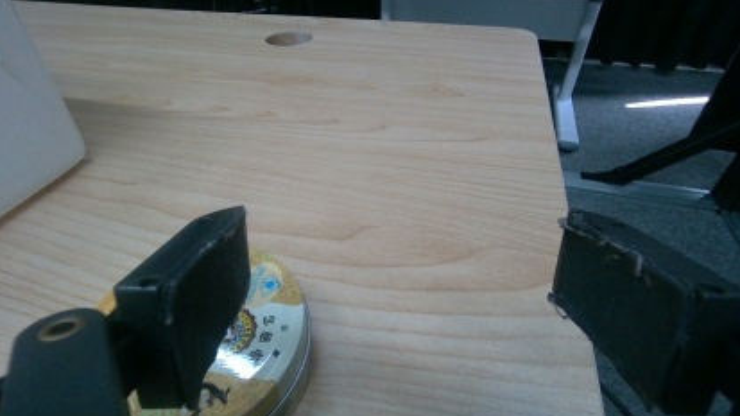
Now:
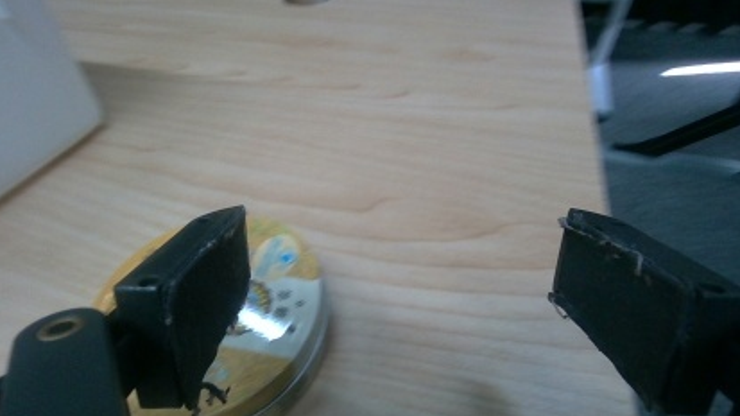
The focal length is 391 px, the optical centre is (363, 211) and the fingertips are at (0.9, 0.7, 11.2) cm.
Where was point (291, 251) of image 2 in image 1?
[275, 278]
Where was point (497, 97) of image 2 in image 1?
[468, 131]
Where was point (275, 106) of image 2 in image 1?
[257, 140]
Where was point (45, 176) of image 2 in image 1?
[26, 211]
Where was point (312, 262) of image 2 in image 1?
[296, 288]
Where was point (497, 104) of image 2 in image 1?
[469, 137]
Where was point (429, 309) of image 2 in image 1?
[409, 331]
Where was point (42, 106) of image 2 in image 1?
[27, 141]
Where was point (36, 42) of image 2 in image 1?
[25, 80]
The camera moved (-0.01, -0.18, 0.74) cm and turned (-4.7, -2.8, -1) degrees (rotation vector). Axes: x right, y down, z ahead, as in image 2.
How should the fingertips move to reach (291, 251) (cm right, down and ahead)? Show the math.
In image 1: (275, 278)
Lens distortion: small
Corrected for the turn = (275, 278) rotated by (4.7, 2.8, 1) degrees = (295, 244)
Parallax in y = 244 − 251 = -7 px, too small to triangulate
Estimated depth ≈ 12.8 cm
Right of the camera = (x − centre x) × depth / focal length = (291 − 363) × 12.8 / 391 = -2.4 cm
Down from the camera = (y − centre y) × depth / focal length = (251 − 211) × 12.8 / 391 = 1.3 cm
Offset = (right, down, depth) − fingertips = (-2.4, 1.3, 12.8) − (0.9, 0.7, 11.2) = (-3.3, 0.6, 1.6) cm
Is that point where the fingertips would close? maybe
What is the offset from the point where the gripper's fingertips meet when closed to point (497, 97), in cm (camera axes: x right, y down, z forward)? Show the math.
In image 1: (468, 131)
Lens distortion: small
Corrected for the turn = (468, 131) rotated by (4.7, 2.8, 1) degrees = (493, 98)
Parallax in x = 493 − 497 = -4 px, too small to triangulate
Estimated depth ≈ 23.8 cm
Right of the camera = (x − centre x) × depth / focal length = (497 − 363) × 23.8 / 391 = 8.2 cm
Down from the camera = (y − centre y) × depth / focal length = (97 − 211) × 23.8 / 391 = -6.9 cm
Offset = (right, down, depth) − fingertips = (8.2, -6.9, 23.8) − (0.9, 0.7, 11.2) = (7.3, -7.6, 12.6) cm
Is that point where the fingertips would close? no
